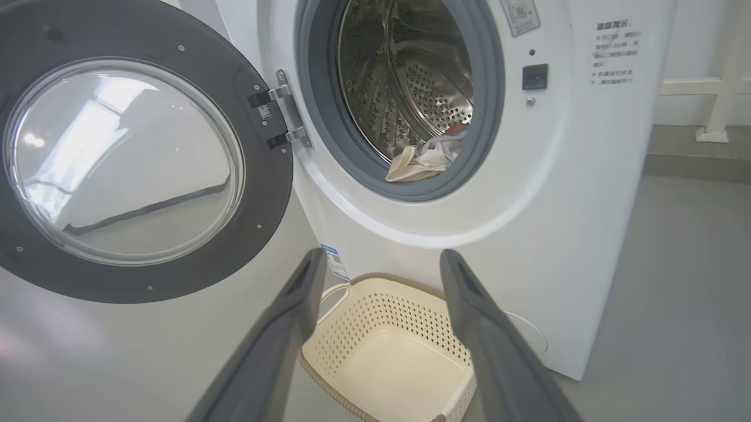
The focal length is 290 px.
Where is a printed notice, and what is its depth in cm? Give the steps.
Pixel: (616, 37)
Edge pixels: (611, 85), (618, 20)
Span in the image = √((618 − 611)² + (85 − 20)²) = 65 px
True span ≈ 4.6 cm
Distance from the camera = focal length × true span / span in the image = 290 × 4.6 / 65 = 20.5 cm
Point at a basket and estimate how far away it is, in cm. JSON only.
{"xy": [384, 356], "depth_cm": 60.4}
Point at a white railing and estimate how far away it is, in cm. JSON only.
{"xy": [676, 85], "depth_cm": 81.8}
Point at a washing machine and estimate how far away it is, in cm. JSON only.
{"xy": [171, 122], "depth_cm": 42.1}
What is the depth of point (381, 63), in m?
0.72
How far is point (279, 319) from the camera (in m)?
0.08
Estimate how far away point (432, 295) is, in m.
0.53
